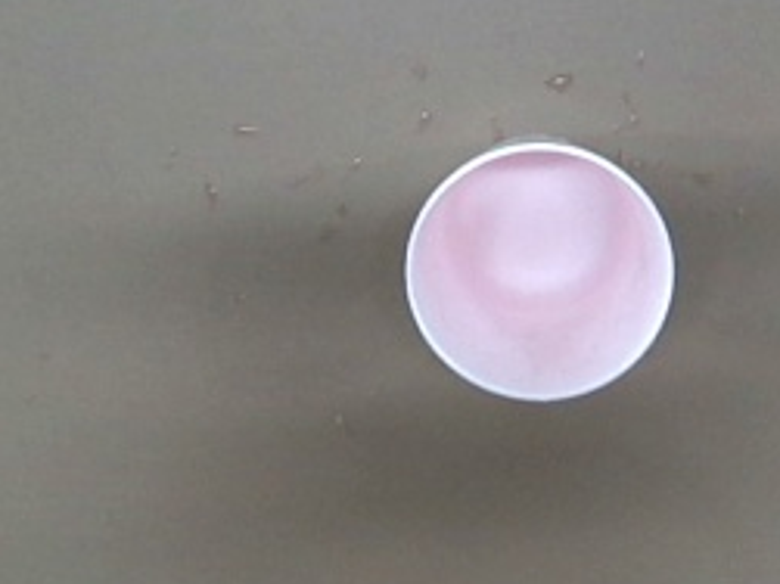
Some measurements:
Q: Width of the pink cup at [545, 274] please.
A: 79 mm
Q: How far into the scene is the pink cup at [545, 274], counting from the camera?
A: 415 mm
